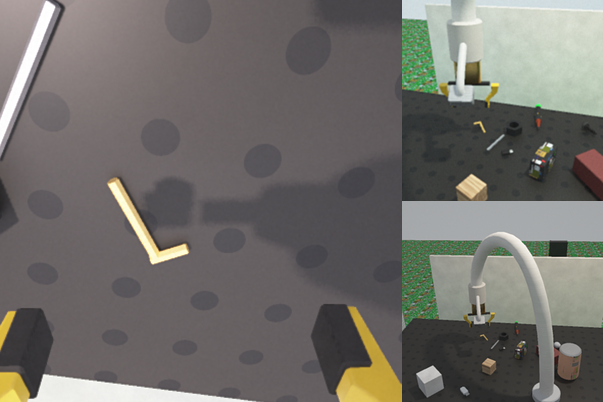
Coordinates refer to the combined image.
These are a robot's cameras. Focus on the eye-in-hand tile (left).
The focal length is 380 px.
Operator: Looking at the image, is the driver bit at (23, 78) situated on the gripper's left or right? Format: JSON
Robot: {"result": "left"}
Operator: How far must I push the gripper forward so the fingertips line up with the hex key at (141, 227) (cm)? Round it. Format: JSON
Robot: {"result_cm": 8}
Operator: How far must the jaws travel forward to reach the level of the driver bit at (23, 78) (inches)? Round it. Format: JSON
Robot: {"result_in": 3}
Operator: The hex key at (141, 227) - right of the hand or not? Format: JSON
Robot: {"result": false}
